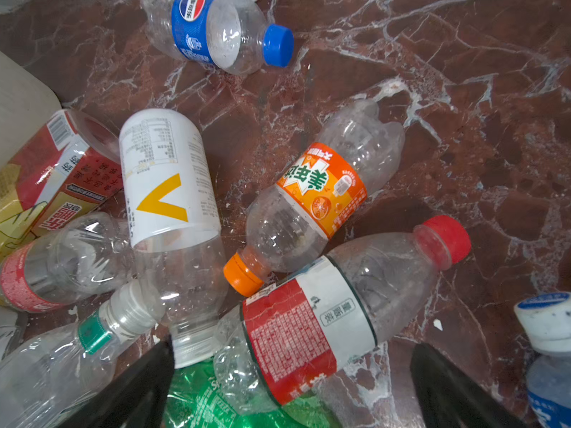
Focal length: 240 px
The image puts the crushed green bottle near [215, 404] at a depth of 0.154m.
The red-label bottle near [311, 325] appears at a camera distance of 0.133m.
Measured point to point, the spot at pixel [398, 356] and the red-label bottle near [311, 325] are 0.093m apart.
